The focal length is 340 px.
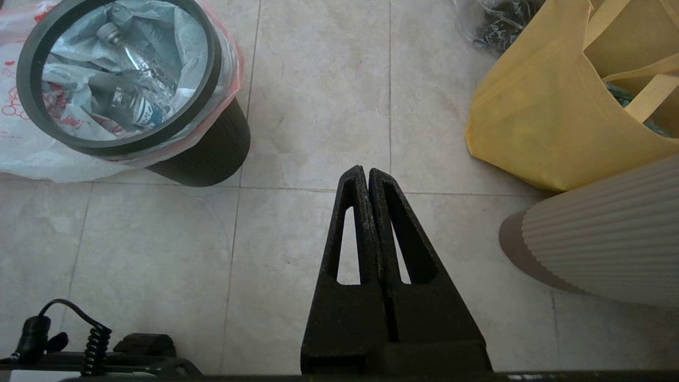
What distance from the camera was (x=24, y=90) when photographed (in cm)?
44.4

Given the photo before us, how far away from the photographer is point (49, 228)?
67.4 centimetres

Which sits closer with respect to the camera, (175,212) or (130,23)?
(130,23)

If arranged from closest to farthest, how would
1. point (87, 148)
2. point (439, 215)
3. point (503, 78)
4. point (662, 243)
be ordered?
1. point (662, 243)
2. point (87, 148)
3. point (503, 78)
4. point (439, 215)

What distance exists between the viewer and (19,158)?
59.1 cm

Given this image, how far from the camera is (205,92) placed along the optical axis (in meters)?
0.452

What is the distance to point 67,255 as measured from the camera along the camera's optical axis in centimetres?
66.2

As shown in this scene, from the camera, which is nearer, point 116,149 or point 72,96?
point 116,149

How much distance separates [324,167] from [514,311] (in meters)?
0.456

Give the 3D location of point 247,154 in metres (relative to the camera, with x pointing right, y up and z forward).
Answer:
(-0.191, 0.078, 0.709)

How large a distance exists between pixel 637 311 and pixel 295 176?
708 millimetres

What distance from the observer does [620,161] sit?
0.426 m

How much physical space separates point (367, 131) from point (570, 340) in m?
0.555

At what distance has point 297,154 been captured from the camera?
0.707 metres

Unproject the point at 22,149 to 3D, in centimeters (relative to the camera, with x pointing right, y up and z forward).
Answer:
(-56.1, 7.6, 59.5)

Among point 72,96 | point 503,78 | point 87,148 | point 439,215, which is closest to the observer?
point 87,148

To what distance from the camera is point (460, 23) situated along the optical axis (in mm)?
749

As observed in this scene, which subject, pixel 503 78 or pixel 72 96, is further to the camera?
pixel 503 78

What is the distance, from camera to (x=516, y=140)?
1.921 feet

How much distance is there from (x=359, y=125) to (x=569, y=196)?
0.398 metres

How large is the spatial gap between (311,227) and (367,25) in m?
0.471

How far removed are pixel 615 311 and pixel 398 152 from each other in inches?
20.14

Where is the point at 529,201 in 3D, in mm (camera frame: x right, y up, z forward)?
(383, -19, 682)
